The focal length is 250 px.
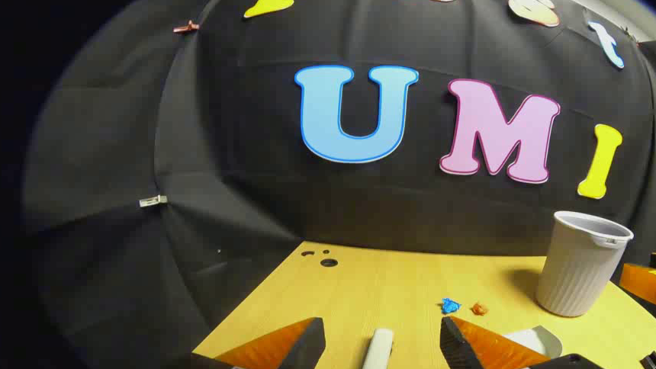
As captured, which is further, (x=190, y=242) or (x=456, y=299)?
(x=190, y=242)

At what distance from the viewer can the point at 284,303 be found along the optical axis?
475 mm

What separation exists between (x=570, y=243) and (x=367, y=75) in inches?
26.64

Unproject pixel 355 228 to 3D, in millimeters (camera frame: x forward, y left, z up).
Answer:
(735, -82, -153)

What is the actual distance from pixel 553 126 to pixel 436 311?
0.67m

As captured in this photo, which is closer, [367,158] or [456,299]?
[456,299]

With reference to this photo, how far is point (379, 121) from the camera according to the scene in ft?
2.04

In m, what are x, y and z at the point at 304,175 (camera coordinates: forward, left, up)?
(0.724, 0.070, 0.030)

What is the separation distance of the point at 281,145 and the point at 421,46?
0.52 m

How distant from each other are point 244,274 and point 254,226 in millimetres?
190

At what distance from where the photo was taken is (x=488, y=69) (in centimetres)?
50.3

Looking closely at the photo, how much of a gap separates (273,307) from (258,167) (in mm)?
472

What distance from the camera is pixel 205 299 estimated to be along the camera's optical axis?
2.005 ft

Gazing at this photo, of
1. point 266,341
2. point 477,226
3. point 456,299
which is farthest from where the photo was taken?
point 477,226

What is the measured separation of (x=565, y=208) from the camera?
1.560ft

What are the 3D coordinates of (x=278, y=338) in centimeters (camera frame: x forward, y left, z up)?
(10.7, 3.3, -9.3)

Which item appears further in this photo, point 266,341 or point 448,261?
point 448,261

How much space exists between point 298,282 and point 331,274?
9.5 cm

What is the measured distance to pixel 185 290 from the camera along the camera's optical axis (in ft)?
1.90

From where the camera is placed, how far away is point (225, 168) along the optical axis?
2.556 ft

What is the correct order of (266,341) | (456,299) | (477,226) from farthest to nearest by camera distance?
(477,226)
(456,299)
(266,341)

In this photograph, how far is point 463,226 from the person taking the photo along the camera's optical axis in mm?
633

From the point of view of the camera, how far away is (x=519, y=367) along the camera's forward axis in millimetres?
48
